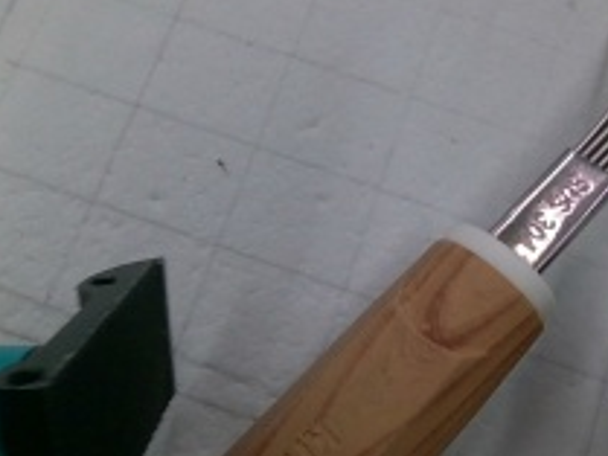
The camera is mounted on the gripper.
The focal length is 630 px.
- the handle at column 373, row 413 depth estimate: 8.5 cm
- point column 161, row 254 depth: 11.2 cm
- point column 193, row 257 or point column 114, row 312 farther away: Point column 193, row 257
